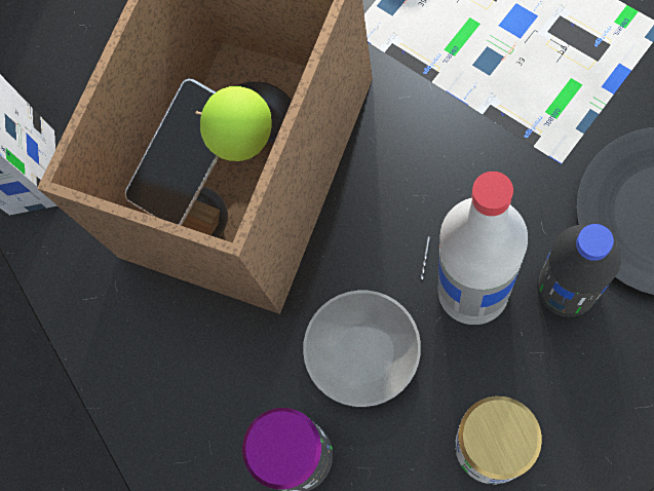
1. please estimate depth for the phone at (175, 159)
Somewhere near 88.5 cm.
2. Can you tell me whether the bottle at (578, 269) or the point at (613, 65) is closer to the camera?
The bottle at (578, 269) is nearer the lens.
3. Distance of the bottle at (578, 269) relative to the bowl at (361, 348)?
It comes to 25.0 cm.
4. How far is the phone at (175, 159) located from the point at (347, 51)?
Looks like 20.5 cm.
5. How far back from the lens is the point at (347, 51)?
That's 88.2 cm.
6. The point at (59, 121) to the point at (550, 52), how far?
Approximately 59.0 cm.
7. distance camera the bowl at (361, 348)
The depth is 93.2 cm.
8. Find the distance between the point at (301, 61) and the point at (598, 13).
35.1 cm
